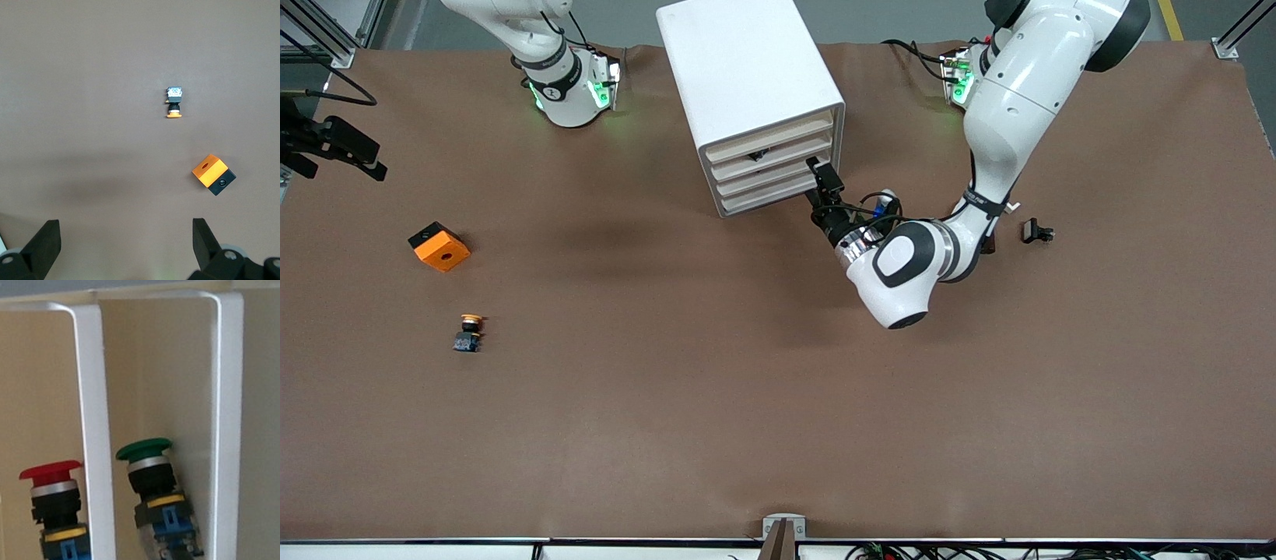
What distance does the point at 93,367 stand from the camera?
0.202 m

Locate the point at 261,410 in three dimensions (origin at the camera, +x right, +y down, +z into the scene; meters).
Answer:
(0.073, -0.006, 0.300)

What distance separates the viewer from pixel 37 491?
27.6 cm

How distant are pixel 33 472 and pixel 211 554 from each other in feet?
0.367

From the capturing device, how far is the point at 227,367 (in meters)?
0.228

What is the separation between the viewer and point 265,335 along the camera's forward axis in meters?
0.271

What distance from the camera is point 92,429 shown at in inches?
8.26

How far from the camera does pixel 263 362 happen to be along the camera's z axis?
0.282m

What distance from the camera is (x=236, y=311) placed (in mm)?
219

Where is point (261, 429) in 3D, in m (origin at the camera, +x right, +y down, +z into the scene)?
(0.074, 0.006, 0.308)

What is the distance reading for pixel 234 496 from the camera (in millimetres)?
250

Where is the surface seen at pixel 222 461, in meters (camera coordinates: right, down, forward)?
(0.040, 0.021, 0.243)

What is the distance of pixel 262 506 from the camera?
1.097ft
